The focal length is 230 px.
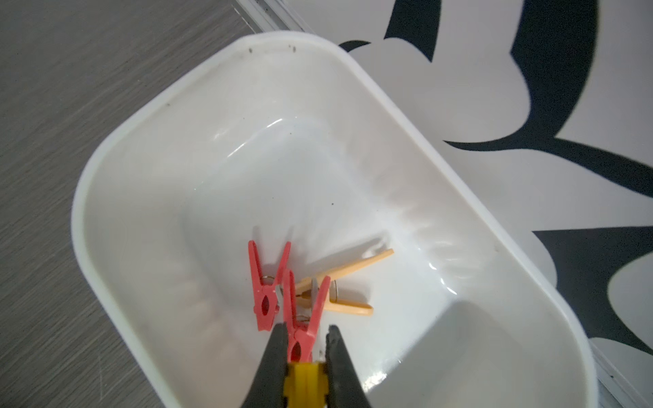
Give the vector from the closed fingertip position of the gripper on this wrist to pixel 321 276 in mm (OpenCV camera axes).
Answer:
(4, -4, 66)

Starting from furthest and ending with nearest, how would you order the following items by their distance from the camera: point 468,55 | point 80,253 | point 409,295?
point 409,295 → point 468,55 → point 80,253

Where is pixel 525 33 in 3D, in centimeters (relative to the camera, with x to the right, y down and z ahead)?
(10.3, -7.8, 11.1)

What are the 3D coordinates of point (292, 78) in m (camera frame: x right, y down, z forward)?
(-0.014, -0.073, 0.141)

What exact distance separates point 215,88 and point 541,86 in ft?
0.571

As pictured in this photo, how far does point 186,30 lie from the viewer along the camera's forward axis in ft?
0.632

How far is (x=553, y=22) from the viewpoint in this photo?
102 mm

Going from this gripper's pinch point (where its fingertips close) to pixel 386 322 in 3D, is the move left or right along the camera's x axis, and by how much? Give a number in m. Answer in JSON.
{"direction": "right", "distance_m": 0.051}

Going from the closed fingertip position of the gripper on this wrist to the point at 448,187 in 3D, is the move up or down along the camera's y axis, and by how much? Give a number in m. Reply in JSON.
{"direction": "up", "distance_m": 0.060}

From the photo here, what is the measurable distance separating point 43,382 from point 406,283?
25.2 cm

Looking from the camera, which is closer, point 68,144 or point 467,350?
point 467,350

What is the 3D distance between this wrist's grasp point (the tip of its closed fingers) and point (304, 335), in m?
0.036

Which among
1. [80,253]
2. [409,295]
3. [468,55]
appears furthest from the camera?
[409,295]

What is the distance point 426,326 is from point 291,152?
15.3 cm

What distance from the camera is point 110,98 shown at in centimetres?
18.1

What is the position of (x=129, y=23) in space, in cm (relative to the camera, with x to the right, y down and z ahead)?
(-15.6, -14.4, 19.3)

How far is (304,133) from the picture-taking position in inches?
6.77

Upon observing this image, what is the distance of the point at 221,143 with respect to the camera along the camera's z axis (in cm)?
15.4

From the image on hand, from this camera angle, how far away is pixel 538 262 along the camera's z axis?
18.9 cm

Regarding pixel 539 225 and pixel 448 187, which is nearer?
pixel 448 187

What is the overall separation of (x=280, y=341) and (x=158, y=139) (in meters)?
0.114

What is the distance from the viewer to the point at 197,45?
0.191 m

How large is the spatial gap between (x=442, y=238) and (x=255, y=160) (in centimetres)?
13.9

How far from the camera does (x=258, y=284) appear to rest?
6.13 inches

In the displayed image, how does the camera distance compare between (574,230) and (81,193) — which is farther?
(574,230)

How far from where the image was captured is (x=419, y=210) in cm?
14.8

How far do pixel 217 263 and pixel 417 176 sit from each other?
0.465 ft
